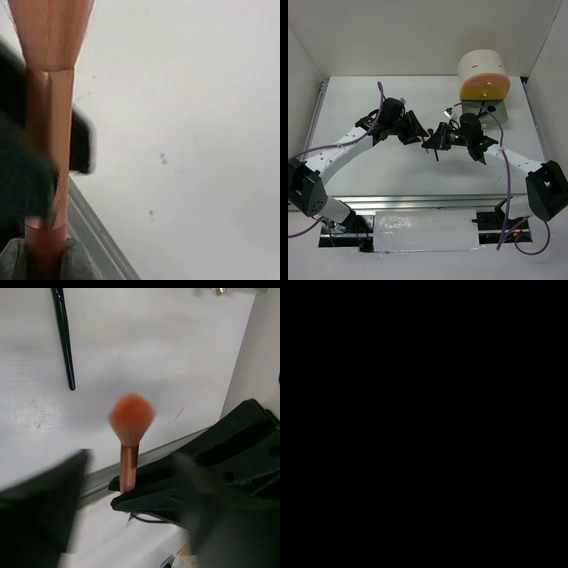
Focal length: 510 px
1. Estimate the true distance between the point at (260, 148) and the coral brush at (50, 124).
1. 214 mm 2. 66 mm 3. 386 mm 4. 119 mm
1. 214 mm
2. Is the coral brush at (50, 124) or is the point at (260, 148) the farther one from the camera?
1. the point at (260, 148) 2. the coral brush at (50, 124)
1. the point at (260, 148)
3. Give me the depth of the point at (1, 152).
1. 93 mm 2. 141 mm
1. 93 mm
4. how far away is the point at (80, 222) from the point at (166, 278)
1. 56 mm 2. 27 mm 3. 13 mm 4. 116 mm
4. 116 mm
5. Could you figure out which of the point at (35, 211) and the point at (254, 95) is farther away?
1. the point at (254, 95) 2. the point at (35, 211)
1. the point at (254, 95)
